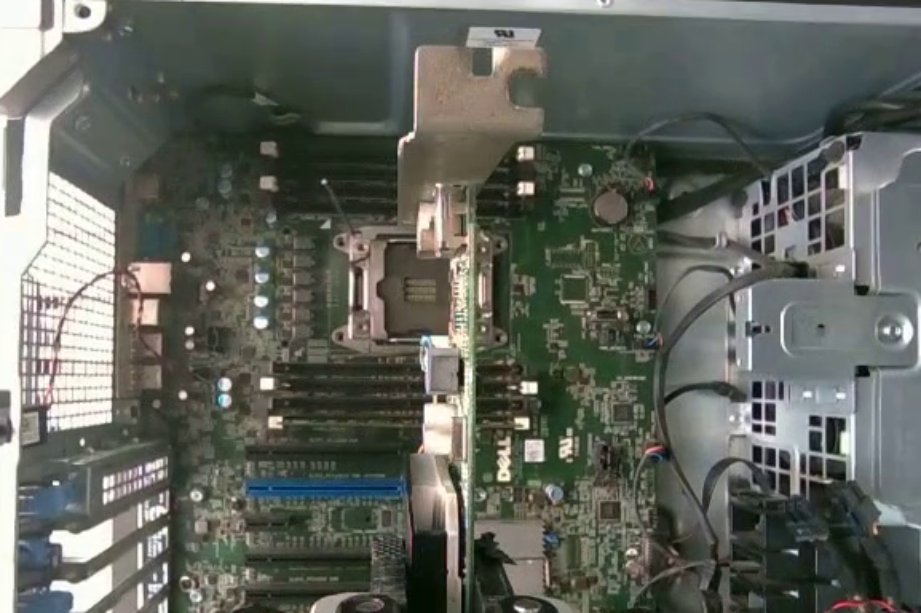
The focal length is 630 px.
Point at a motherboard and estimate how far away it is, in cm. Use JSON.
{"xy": [280, 366], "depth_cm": 35.9}
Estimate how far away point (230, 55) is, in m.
0.277
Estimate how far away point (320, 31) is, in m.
0.253
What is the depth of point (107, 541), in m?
0.278
